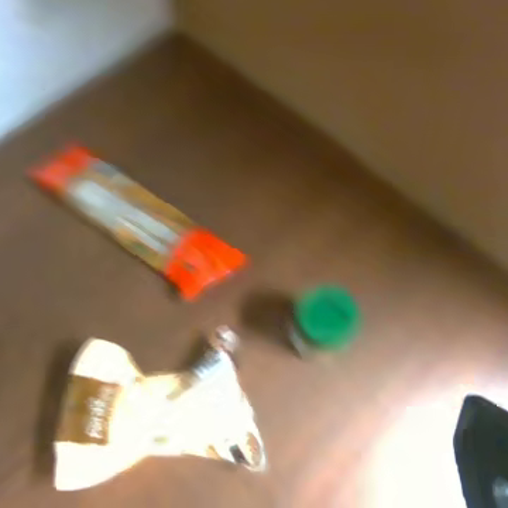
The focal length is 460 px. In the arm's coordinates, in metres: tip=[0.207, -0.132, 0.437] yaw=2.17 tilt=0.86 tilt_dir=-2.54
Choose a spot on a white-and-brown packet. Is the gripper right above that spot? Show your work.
White-and-brown packet: pixel (148, 416)
Going straight down, the gripper lands at: (225, 455)
Gap right in the image ≈ -0.080 m
Gap up in the image ≈ 0.037 m
Image right, in the arm's axes = (cos(yaw), sin(yaw)) = (cos(2.17), sin(2.17)) = (-0.564, 0.826)
Image up, in the arm's axes = (-sin(yaw), cos(yaw)) = (-0.826, -0.564)
Move = gap right · image right + gap up · image up = -0.080 · (-0.564, 0.826) + 0.037 · (-0.826, -0.564) = (0.015, -0.087) m
Goal = tip + move = (0.207, -0.132) + (0.015, -0.087) = (0.222, -0.219) m
Distance to move = √(0.015² + (-0.087)²) = 0.088 m
Lined up (within 0.02 m)? 0.088 ≥ 0.02, so no
